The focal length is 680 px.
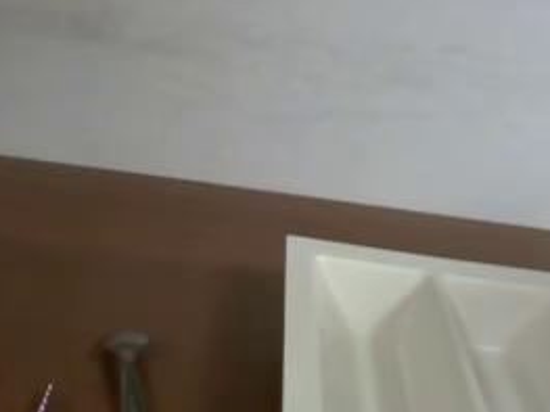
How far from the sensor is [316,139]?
60.9 cm

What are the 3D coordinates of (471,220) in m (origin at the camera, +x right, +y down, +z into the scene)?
(0.175, 0.015, 0.629)

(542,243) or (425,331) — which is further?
(542,243)

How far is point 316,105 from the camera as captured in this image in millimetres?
597

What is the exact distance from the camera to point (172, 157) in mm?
616

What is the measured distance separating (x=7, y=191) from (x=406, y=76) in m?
0.344

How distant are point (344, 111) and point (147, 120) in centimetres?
17.1

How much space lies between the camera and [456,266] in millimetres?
433

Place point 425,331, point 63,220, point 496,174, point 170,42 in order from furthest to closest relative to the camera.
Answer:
point 496,174 > point 170,42 > point 63,220 > point 425,331

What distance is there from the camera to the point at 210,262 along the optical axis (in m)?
0.488

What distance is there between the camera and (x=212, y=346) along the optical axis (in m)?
0.398

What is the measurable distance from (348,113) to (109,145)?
213 mm

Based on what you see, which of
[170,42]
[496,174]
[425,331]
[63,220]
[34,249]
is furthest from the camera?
[496,174]

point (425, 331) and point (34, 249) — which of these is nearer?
point (425, 331)

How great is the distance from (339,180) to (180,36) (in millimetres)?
187

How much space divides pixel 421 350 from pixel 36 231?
0.286 meters

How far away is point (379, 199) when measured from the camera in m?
0.632

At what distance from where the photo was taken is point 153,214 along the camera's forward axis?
546 mm

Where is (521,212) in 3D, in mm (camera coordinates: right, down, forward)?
(221, 7, 637)

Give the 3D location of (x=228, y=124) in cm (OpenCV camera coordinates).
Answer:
(-4.2, -7.0, 60.4)

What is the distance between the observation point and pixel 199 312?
429 millimetres

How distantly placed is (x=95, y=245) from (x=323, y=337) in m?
0.182
